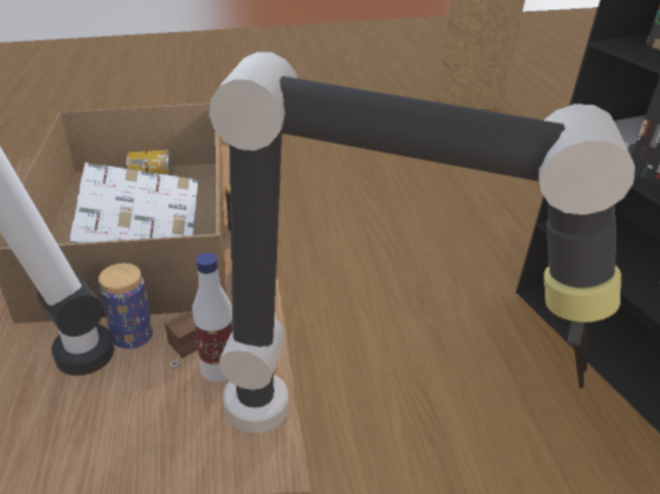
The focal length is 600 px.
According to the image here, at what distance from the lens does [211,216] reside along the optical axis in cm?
137.3

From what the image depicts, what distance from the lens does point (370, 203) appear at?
293.0cm

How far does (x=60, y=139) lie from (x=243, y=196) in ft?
3.15

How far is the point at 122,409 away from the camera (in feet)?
2.99

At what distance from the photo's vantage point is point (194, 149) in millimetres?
1554

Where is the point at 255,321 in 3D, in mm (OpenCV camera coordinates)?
(-99, 99, 785)

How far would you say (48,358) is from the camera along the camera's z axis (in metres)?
0.99

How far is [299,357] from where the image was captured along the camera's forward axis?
2075mm

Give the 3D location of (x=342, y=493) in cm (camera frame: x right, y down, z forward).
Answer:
(3.0, 68.3, 166.3)

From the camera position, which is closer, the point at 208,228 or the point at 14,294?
the point at 14,294

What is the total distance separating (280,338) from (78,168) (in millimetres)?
957

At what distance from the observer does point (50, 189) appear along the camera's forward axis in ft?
4.29

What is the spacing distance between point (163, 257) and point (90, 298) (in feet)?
0.53

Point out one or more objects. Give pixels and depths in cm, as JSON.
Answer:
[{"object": "cube", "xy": [182, 334], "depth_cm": 98.6}, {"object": "bottle", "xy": [211, 317], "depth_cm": 88.9}, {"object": "can", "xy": [151, 161], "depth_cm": 145.5}, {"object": "jar", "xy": [126, 305], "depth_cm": 95.5}]

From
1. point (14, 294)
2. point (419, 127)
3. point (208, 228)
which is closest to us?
point (419, 127)

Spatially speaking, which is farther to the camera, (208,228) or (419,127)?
(208,228)

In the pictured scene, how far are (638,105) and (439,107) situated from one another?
1745mm

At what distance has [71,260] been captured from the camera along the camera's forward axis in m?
1.00
